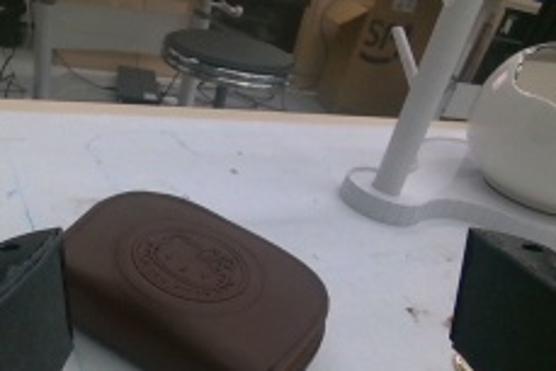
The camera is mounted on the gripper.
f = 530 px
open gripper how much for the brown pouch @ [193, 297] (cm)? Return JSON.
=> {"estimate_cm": 10.6}
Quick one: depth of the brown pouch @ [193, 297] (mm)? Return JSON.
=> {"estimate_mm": 197}
